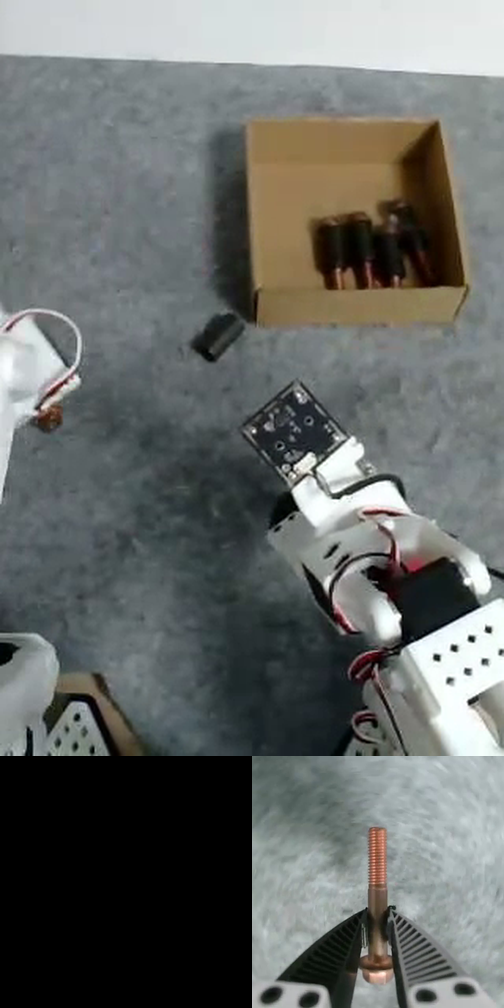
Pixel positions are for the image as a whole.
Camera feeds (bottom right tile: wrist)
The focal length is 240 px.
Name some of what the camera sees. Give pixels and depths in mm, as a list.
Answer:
- copper-coloured threaded bolt (377, 856): 129 mm

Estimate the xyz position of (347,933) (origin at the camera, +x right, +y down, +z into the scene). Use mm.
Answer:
(-14, 24, 111)

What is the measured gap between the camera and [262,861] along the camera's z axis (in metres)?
0.160

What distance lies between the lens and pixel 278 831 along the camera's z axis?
0.159 m

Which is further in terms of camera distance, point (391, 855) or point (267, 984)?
point (391, 855)

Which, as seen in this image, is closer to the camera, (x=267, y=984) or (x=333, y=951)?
(x=267, y=984)

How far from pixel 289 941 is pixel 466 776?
0.577 feet

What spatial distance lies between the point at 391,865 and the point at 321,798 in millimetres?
67

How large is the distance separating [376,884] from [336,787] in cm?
7.7

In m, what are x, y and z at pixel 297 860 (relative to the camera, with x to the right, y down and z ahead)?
(-0.056, -0.015, 0.163)

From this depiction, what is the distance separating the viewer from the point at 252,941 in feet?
0.543

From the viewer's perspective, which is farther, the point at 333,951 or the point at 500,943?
the point at 500,943

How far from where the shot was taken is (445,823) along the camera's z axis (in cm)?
17.7

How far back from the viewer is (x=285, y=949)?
17.0 cm

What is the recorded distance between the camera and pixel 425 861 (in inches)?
7.04

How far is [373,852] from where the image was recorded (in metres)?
0.130

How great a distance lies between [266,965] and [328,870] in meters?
0.081

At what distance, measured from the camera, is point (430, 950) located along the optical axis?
0.306 ft
